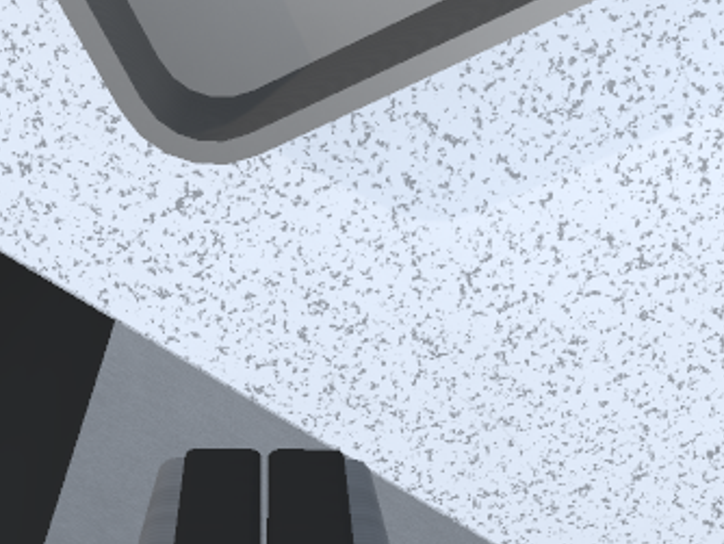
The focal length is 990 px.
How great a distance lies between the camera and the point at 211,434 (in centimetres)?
128.8

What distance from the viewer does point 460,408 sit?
27.7cm

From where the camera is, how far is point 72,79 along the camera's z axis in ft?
0.75

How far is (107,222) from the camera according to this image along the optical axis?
245 millimetres

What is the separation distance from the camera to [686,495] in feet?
0.97

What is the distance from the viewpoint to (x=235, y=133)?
0.20 meters

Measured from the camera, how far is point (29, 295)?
54.1cm

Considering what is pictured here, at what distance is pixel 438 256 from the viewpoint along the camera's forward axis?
25.6 centimetres
